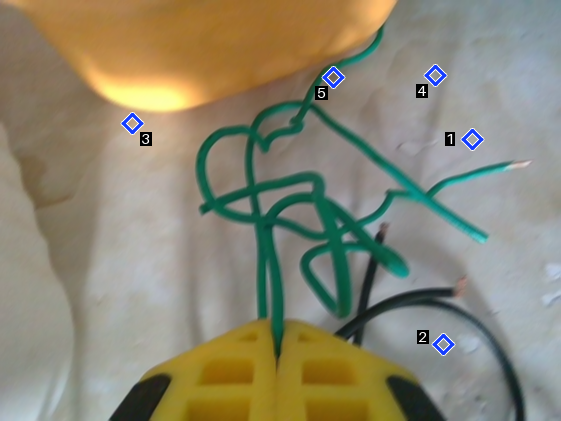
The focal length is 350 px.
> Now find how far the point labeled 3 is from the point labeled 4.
Around 13.3 cm.
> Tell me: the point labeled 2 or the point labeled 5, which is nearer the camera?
The point labeled 2 is closer to the camera.
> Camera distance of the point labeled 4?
The point labeled 4 sits about 15.4 cm away.
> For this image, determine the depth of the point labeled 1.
Looks like 14.6 cm.
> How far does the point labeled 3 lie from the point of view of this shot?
Maybe 13.7 cm.
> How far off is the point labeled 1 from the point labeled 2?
Roughly 8.6 cm in a straight line.
